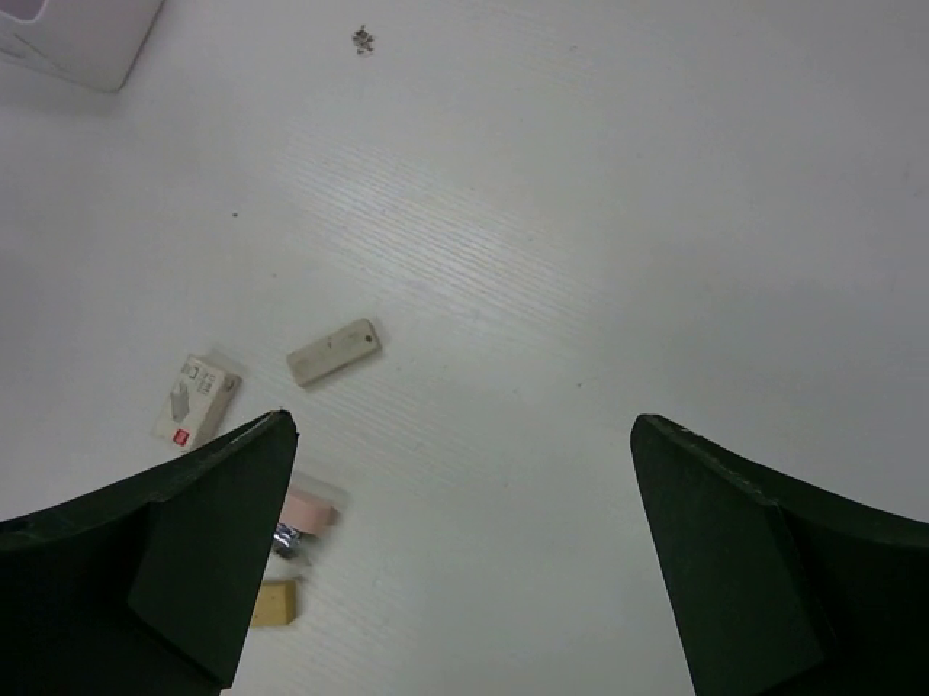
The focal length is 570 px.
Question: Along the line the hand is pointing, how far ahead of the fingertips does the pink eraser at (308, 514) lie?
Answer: approximately 2.0in

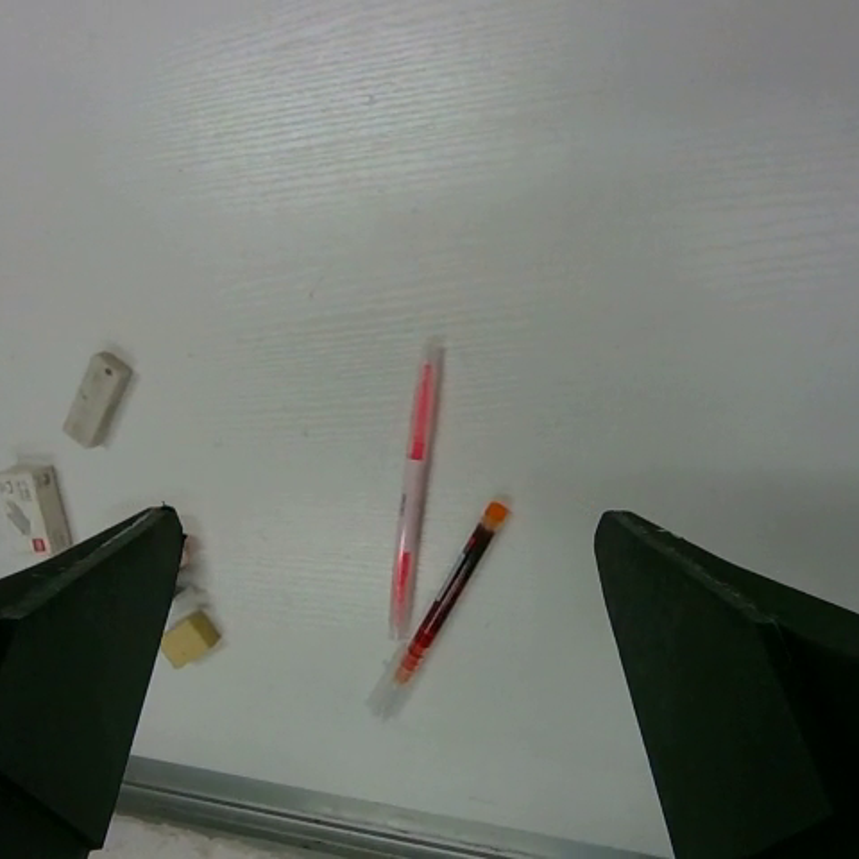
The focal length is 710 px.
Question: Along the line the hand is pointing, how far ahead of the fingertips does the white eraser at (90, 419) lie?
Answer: approximately 6.9in

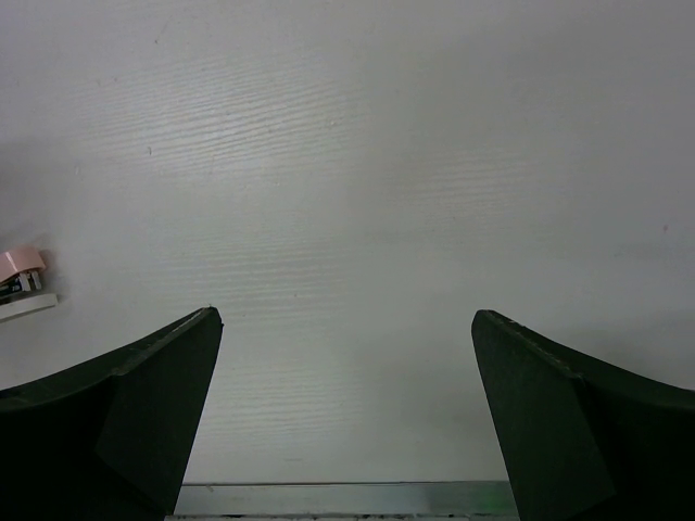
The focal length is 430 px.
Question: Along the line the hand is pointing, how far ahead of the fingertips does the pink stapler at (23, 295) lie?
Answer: approximately 3.1in

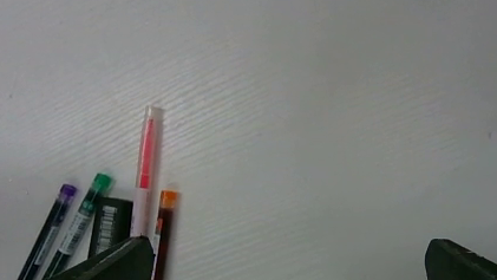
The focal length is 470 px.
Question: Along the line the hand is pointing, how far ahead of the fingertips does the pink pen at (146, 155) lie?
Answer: approximately 5.0in

